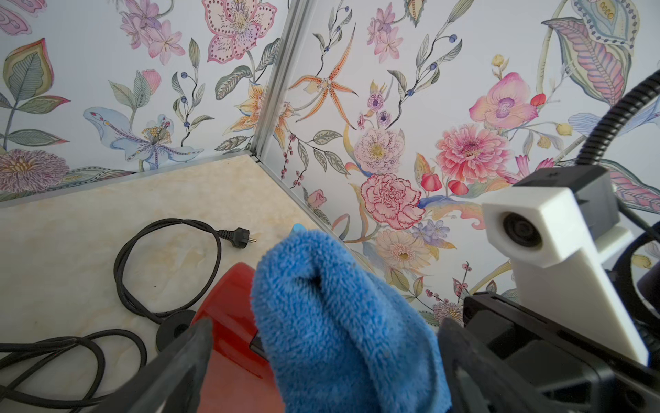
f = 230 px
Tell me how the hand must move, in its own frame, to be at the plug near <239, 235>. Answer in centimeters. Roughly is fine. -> 17 cm left / 17 cm down / 31 cm forward
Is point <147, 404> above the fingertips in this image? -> No
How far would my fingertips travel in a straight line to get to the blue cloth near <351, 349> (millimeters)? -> Approximately 14 mm
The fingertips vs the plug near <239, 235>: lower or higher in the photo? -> Lower
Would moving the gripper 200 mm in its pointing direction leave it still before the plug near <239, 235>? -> Yes
